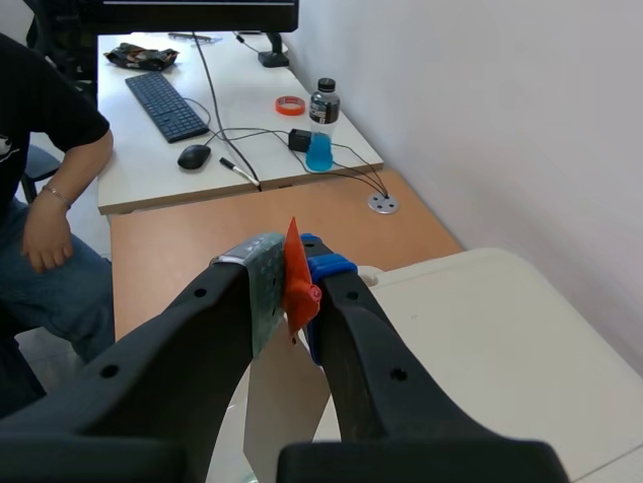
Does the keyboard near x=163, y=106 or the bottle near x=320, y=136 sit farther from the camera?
The keyboard.
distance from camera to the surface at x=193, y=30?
114 centimetres.
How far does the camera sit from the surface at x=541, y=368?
42 centimetres.
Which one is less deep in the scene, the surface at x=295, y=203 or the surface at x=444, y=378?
The surface at x=444, y=378.
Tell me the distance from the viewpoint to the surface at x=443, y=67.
80 centimetres.
